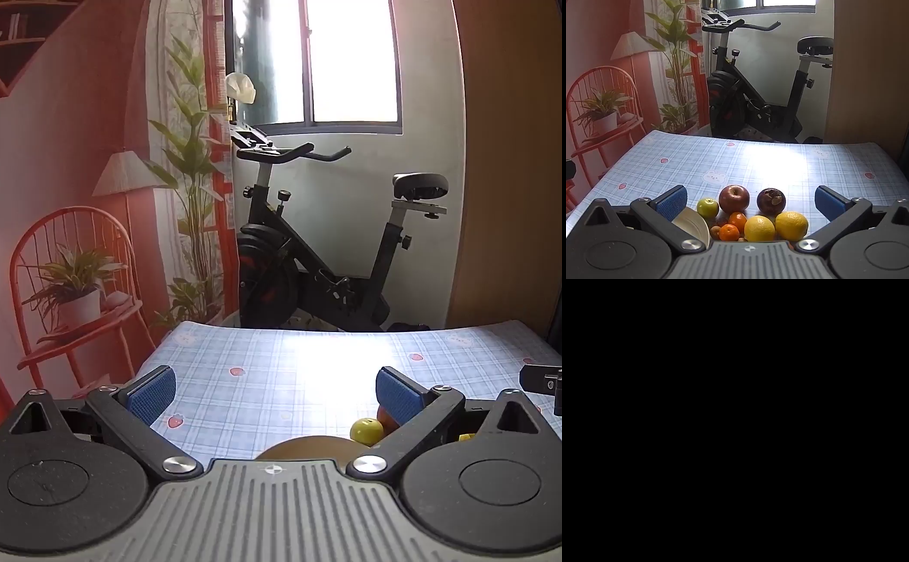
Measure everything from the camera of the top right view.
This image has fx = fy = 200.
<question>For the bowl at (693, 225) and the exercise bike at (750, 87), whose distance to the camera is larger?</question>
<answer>My answer is the exercise bike.</answer>
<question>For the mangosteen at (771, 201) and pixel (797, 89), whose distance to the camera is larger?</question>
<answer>My answer is pixel (797, 89).</answer>
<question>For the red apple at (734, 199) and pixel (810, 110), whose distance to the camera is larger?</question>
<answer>My answer is pixel (810, 110).</answer>
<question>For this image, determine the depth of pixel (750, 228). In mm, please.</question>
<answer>Close to 313 millimeters.</answer>
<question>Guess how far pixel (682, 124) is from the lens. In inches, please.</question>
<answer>Looks like 49 inches.</answer>
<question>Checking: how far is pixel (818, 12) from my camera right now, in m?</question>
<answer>I'd say 0.98 meters.</answer>
